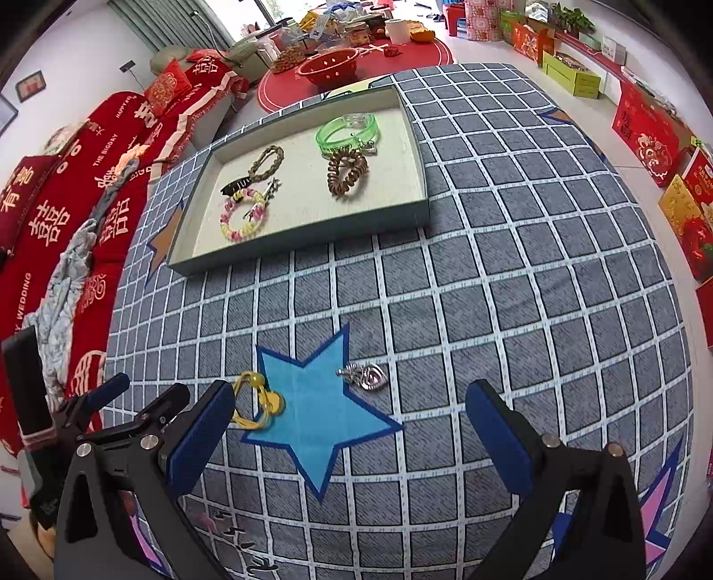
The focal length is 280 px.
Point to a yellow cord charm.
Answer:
(261, 401)

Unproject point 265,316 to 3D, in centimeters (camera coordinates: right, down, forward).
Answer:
(-7.4, 1.0, 23.6)

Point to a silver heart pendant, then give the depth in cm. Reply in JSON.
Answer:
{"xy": [367, 376], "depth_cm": 18.7}

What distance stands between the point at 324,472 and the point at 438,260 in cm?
18.2

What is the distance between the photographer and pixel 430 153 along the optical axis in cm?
24.0

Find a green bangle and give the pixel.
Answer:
[345, 134]

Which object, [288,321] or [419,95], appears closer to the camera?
[288,321]

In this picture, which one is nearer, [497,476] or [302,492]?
[497,476]

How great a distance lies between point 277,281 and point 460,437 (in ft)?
0.648

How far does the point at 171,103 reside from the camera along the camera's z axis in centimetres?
126.0

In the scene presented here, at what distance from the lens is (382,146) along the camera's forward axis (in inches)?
10.27

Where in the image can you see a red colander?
[327, 66]

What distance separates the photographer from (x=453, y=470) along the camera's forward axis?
0.491 ft

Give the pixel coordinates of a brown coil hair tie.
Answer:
(347,175)

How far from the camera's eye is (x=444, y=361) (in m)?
0.177

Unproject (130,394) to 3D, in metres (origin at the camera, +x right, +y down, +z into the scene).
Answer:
(-0.307, 0.126, 0.279)

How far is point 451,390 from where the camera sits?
0.169 metres

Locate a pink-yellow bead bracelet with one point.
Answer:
(243,218)

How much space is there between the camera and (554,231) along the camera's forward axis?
17.5cm

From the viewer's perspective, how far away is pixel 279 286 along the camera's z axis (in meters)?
0.242

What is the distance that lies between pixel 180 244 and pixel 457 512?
1.271 feet

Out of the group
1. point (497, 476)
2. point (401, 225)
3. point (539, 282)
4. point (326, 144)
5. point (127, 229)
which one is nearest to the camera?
point (497, 476)

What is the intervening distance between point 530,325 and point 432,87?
341mm
